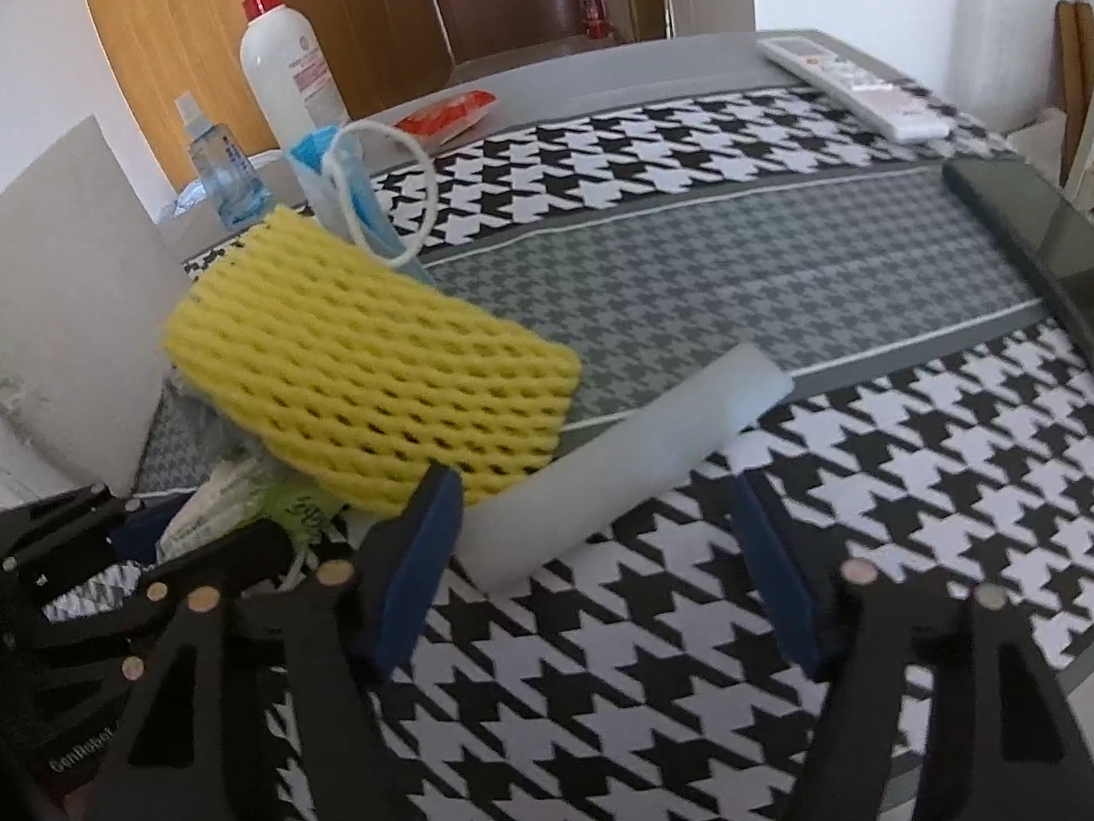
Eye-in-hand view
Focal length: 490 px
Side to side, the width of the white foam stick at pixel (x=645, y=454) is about 0.8 in.
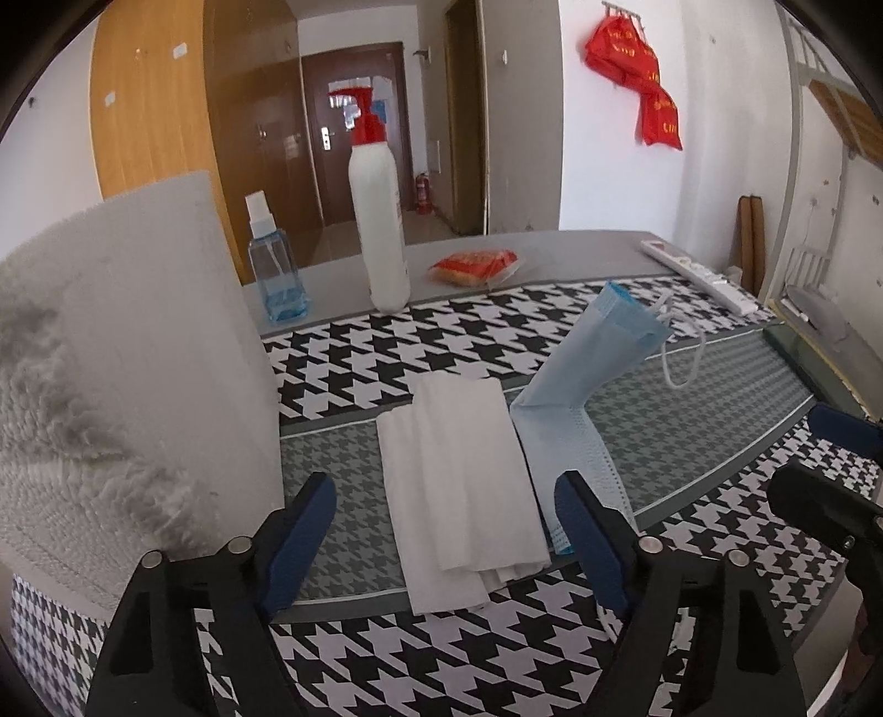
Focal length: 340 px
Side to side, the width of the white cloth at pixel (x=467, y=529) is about 2.7 in.
